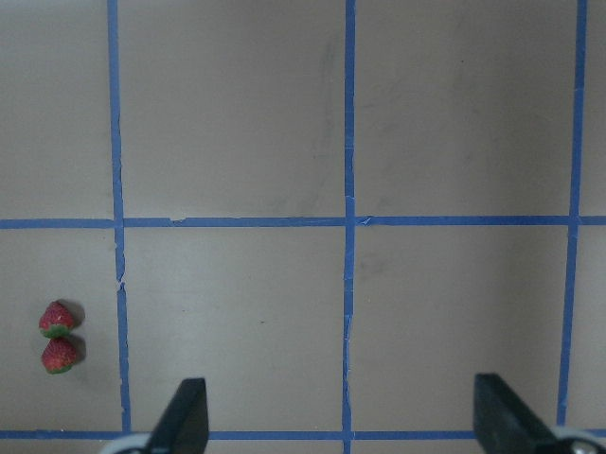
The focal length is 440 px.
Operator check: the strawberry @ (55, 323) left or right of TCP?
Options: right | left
left
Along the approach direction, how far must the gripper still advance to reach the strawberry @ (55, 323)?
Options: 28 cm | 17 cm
28 cm
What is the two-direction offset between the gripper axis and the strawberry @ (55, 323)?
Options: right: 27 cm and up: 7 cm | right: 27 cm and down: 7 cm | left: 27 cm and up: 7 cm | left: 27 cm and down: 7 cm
left: 27 cm and down: 7 cm
